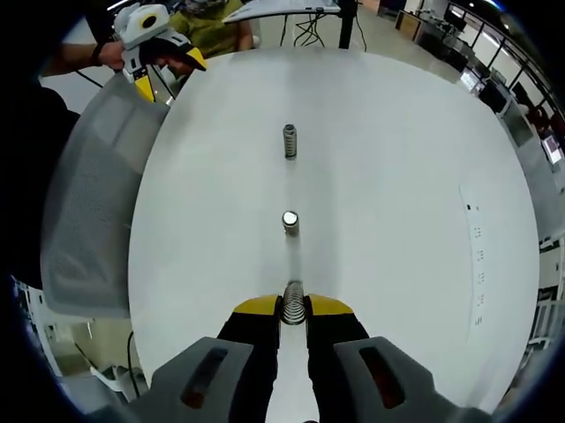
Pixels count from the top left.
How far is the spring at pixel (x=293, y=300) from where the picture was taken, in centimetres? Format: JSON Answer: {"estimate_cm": 11}
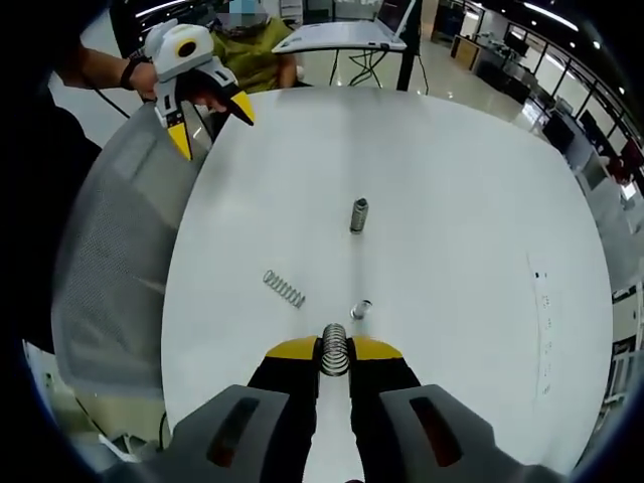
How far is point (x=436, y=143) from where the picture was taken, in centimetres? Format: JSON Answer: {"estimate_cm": 34}
